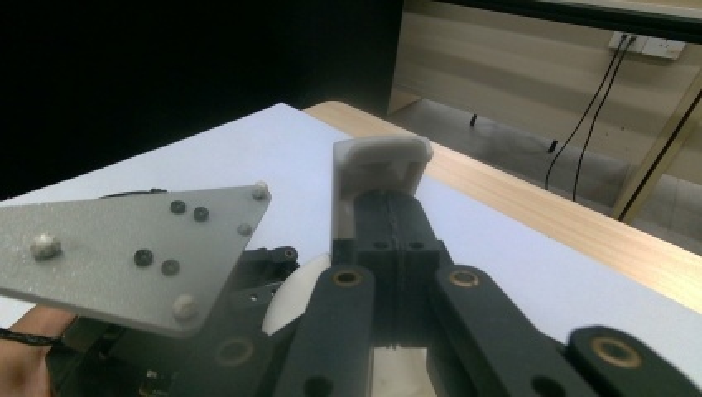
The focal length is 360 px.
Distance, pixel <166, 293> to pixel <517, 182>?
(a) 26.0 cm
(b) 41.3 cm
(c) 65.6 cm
b
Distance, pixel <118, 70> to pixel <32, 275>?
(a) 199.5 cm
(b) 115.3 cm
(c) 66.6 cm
c
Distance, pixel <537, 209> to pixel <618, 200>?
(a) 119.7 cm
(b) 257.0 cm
a
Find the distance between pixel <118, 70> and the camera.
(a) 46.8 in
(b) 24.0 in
b
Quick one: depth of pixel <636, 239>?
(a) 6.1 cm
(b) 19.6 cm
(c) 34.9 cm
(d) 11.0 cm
c
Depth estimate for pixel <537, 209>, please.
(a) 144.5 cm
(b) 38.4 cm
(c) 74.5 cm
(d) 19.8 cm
b
